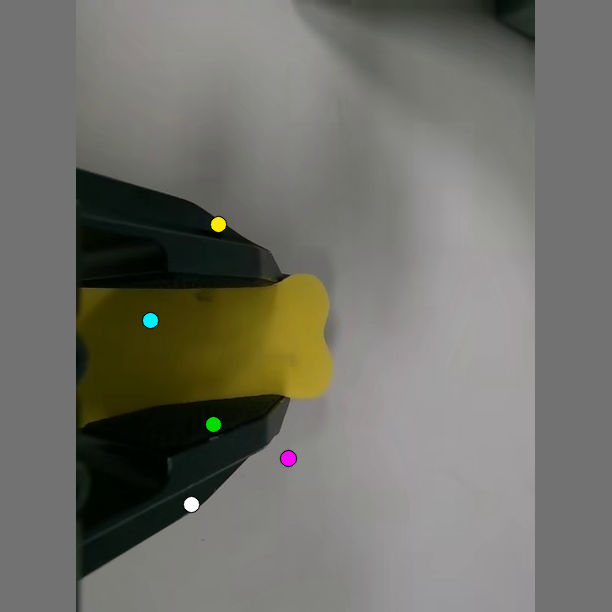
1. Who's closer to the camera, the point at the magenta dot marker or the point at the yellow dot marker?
The point at the yellow dot marker.
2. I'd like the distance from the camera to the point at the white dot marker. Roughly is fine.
6 cm.
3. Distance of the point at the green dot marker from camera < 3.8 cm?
No.
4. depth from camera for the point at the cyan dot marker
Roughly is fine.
8 cm.
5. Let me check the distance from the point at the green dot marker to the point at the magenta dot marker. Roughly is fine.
5 cm.
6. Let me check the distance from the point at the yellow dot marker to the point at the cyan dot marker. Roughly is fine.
3 cm.
